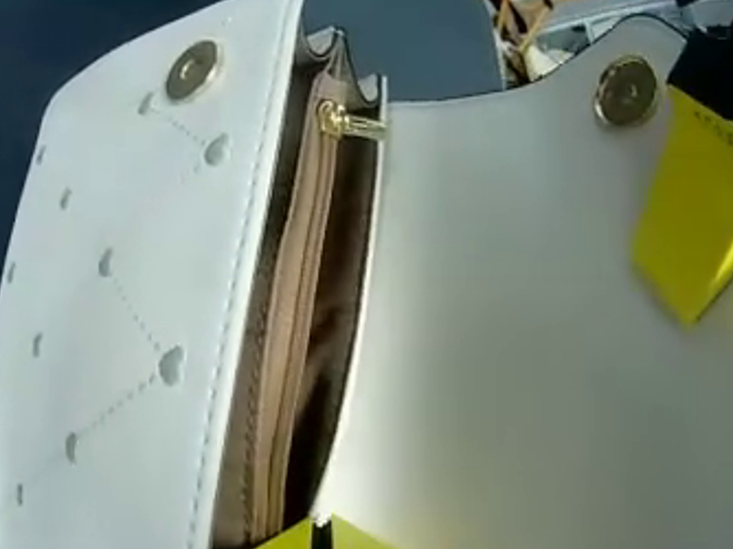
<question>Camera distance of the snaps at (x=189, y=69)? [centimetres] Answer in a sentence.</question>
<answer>The snaps at (x=189, y=69) has a depth from the camera of 12.1cm.</answer>
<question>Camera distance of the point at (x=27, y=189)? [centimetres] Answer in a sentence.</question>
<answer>The point at (x=27, y=189) has a depth from the camera of 14.5cm.</answer>
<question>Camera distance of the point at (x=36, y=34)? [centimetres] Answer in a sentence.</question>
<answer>The point at (x=36, y=34) has a depth from the camera of 15.3cm.</answer>
